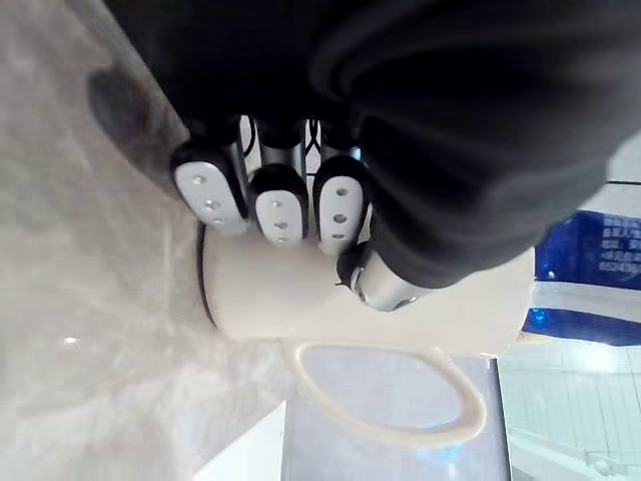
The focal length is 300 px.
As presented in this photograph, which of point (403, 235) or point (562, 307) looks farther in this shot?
point (562, 307)

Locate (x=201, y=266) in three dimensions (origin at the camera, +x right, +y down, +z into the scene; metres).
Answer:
(-0.060, 0.007, 0.145)

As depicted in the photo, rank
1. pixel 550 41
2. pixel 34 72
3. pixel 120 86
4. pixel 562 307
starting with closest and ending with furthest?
pixel 550 41 → pixel 34 72 → pixel 120 86 → pixel 562 307

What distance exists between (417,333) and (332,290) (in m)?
0.045

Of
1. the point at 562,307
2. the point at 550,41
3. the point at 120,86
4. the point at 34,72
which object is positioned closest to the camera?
the point at 550,41

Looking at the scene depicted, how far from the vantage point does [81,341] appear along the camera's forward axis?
0.293 ft

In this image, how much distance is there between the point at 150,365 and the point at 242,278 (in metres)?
0.048

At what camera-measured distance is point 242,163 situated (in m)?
0.105

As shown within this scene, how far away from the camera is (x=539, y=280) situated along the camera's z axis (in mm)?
156

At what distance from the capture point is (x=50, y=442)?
81 mm

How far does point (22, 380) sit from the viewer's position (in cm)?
7.4

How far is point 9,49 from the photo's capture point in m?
0.067

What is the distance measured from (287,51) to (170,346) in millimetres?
121

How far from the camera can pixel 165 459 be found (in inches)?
5.11

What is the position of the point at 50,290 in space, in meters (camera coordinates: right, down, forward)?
(-0.073, 0.010, 0.080)

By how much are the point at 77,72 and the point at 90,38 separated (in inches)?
0.47

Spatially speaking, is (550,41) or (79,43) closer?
(550,41)

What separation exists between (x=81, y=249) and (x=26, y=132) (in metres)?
0.032

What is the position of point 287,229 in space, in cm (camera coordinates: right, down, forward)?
(-1.5, -0.8, 11.5)

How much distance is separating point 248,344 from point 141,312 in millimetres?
112

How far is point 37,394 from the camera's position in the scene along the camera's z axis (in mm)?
78

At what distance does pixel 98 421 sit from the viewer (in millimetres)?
96
